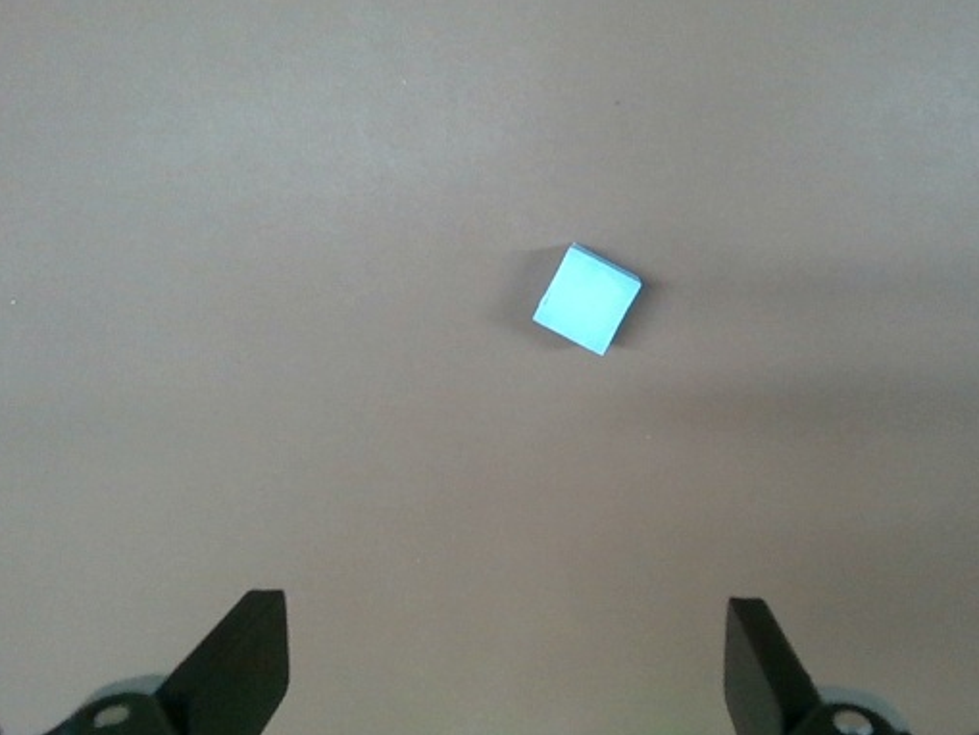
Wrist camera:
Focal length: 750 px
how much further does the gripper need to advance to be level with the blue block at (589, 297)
Around 397 millimetres forward.
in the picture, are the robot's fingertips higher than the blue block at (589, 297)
No.
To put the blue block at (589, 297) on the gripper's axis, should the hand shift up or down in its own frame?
The gripper should go up.
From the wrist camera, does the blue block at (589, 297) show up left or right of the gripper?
Pretty sure it's right.
